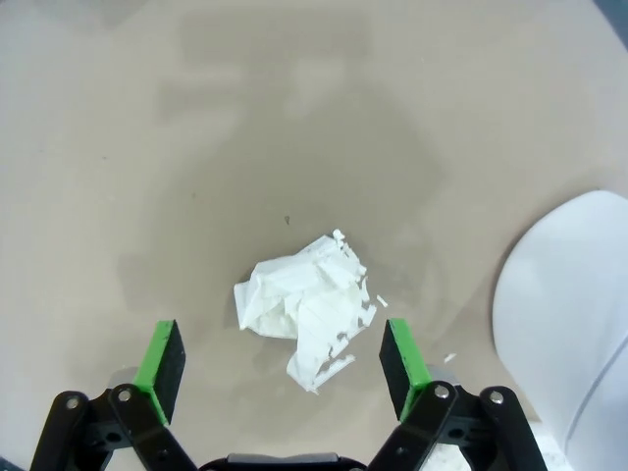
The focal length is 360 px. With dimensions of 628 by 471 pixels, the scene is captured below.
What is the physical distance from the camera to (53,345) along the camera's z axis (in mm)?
174

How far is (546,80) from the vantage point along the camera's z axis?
0.475ft

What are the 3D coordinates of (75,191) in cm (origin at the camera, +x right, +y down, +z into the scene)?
(-11.3, -2.5, 14.1)

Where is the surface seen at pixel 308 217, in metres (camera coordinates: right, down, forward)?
(-0.003, -0.012, 0.161)

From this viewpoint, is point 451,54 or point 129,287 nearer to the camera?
point 451,54

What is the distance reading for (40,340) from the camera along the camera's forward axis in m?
0.171

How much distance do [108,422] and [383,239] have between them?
138mm

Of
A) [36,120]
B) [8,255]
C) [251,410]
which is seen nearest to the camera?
[36,120]

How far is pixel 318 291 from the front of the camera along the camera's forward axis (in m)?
0.161

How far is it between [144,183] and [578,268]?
20.3 centimetres

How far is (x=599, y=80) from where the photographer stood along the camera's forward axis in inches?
5.76

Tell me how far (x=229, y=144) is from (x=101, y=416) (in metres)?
0.113

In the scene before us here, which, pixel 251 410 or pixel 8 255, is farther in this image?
pixel 251 410

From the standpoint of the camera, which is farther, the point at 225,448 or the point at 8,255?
the point at 225,448

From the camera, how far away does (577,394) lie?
11.7 cm

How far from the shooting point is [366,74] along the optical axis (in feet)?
0.452

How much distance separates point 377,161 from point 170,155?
90 mm

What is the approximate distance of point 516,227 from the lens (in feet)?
0.580

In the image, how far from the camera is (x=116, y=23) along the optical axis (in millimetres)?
114

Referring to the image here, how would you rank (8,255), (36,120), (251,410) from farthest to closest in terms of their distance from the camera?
(251,410), (8,255), (36,120)

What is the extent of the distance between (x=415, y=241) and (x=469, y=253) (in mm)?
34

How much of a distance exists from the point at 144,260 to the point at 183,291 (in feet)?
0.081

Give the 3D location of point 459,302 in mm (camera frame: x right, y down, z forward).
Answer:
(83, 34, 192)
